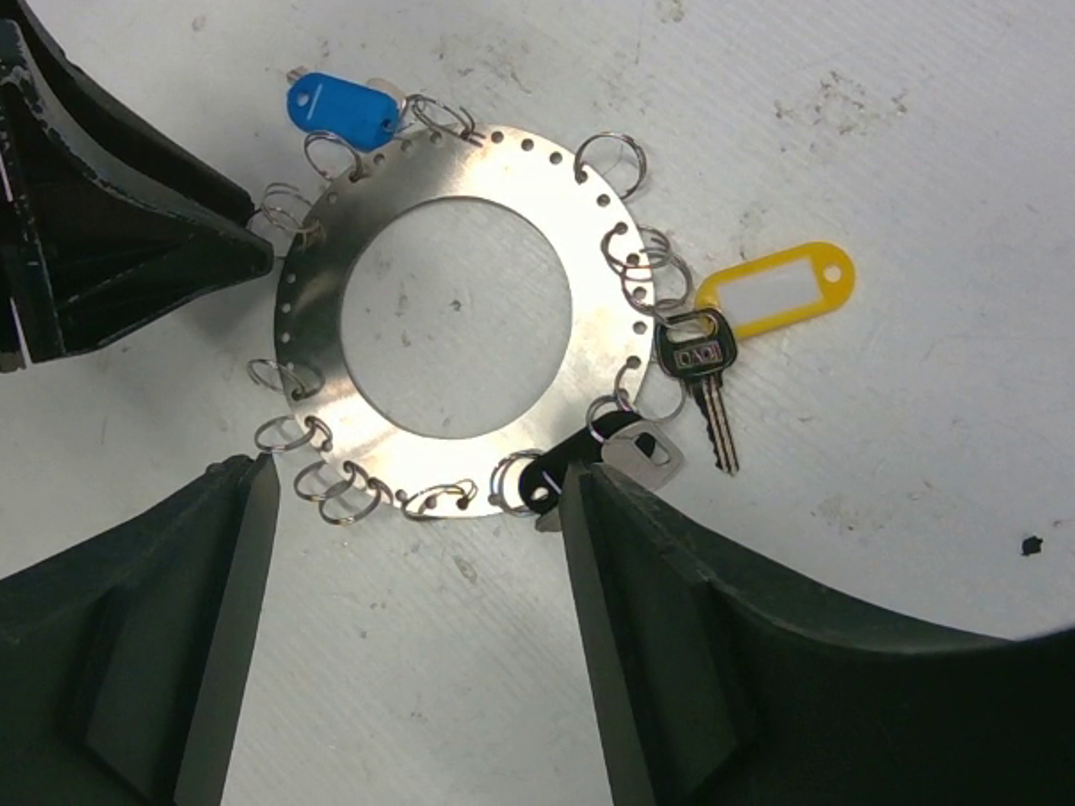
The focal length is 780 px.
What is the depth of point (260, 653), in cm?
29.0
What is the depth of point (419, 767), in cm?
26.9
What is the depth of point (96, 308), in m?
0.245
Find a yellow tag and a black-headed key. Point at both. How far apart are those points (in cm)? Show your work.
Yellow tag: at (776, 289), depth ≈ 24.3 cm
Black-headed key: at (700, 362), depth ≈ 24.5 cm
Difference across the image ≈ 3.3 cm
Depth difference = 24.5 - 24.3 = 0.2 cm
Total distance = sqrt(difference across the image^2 + depth difference^2) = sqrt(3.3^2 + 0.2^2) = 3.3 cm
